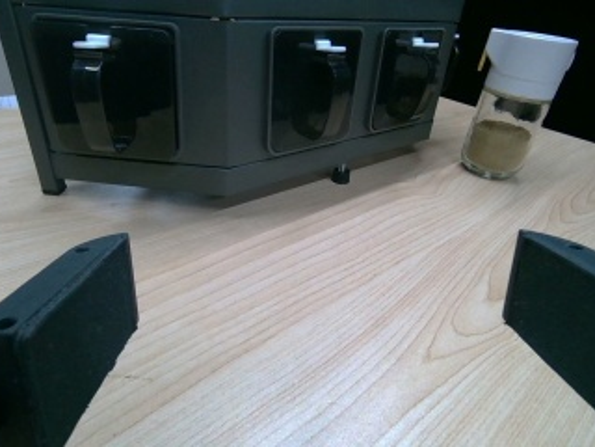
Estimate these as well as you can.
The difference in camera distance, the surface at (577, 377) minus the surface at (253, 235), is -18 centimeters.
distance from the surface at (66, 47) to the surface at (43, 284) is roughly 20 centimeters
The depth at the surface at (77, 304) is 7 centimeters.
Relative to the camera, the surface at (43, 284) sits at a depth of 7 centimeters.
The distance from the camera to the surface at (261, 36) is 23 centimeters.
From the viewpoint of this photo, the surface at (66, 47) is 22 centimeters away.
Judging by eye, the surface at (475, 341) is 20 centimeters from the camera.
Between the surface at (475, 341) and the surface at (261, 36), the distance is 20 centimeters.
